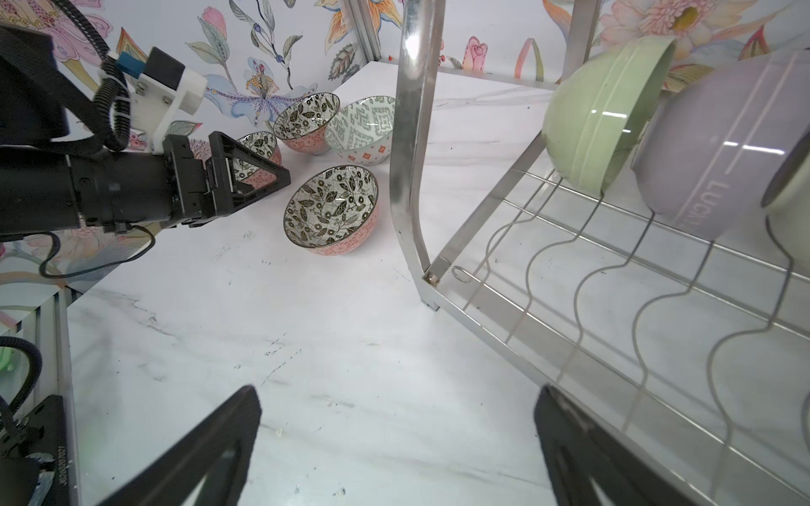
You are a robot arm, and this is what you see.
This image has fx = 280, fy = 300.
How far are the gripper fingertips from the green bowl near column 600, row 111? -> About 22.7 cm
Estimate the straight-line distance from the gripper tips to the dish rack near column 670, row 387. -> About 23.0 cm
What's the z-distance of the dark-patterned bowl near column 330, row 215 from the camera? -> About 37.7 cm
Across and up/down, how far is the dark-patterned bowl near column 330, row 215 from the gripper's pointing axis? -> Left by 8.1 cm, then down by 5.5 cm
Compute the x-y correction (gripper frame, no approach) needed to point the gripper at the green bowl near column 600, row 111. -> Right by 15.0 cm, then up by 7.3 cm
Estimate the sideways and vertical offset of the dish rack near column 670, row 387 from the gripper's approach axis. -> Right by 19.9 cm, then down by 9.1 cm
